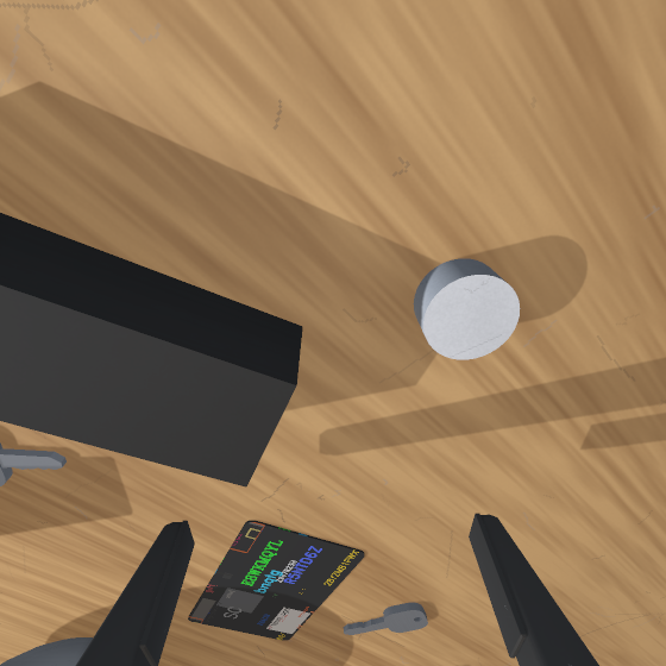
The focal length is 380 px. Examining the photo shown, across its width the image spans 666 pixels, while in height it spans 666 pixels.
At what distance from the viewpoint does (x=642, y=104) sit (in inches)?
3.29

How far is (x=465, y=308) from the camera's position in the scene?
9.4cm

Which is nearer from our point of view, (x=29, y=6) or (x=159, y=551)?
(x=29, y=6)

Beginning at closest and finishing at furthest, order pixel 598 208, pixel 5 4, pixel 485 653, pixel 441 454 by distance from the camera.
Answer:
pixel 5 4
pixel 598 208
pixel 441 454
pixel 485 653

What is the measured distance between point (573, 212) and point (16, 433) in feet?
0.590

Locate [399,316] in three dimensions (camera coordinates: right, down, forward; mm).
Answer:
(19, -5, 108)

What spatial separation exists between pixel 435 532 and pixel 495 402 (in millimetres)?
69

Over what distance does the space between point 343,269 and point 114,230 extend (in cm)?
5.8

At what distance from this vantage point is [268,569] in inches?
6.55

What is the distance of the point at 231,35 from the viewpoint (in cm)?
7.6

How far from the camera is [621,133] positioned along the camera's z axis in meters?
0.086

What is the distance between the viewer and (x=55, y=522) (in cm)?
14.9

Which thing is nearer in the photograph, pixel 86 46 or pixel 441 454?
pixel 86 46

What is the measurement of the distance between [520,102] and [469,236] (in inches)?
1.17

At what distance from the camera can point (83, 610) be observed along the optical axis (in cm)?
18.2

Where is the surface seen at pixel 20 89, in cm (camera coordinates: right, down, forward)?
(-6.6, -5.1, 8.0)

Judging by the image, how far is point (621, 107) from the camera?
0.084 m
